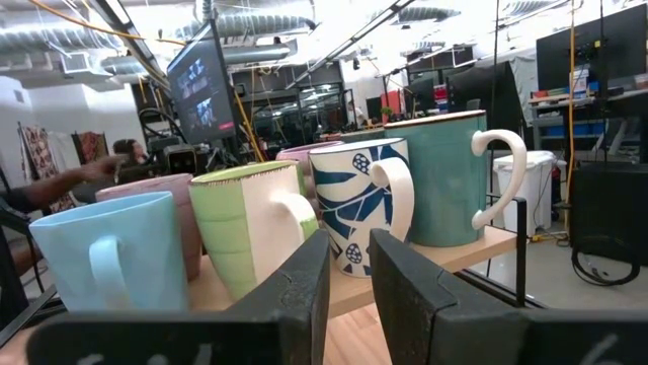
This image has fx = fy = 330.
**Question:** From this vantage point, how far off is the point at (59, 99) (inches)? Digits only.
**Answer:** 161.8

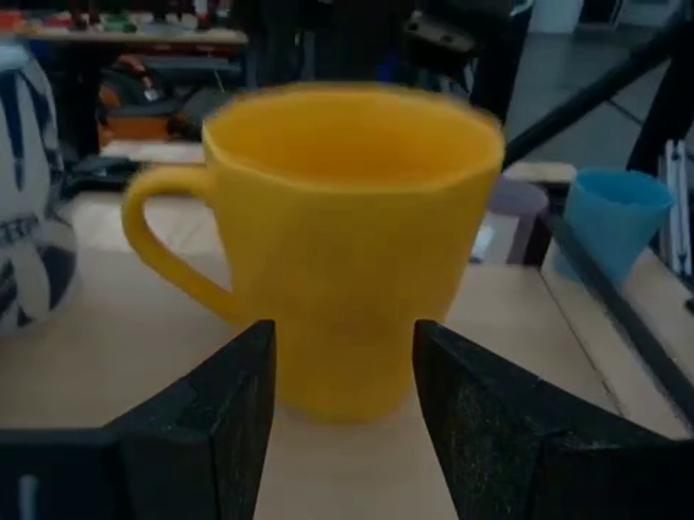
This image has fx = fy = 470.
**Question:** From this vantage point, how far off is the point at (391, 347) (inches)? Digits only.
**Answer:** 5.8

